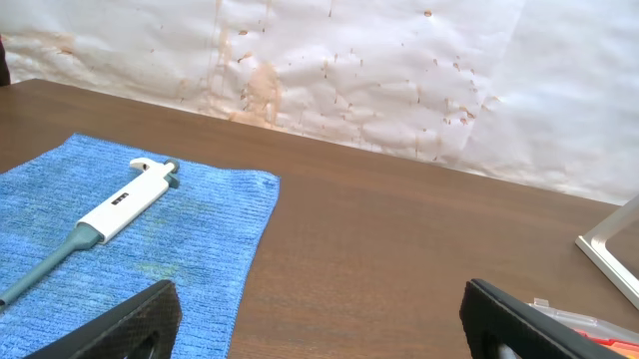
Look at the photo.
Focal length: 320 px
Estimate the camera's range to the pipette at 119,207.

31.8 centimeters.

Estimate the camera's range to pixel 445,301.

Around 33.2 centimeters.

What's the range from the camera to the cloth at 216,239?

Somewhere near 33.7 centimeters.

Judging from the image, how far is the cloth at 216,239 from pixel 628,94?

roughly 70.9 centimeters

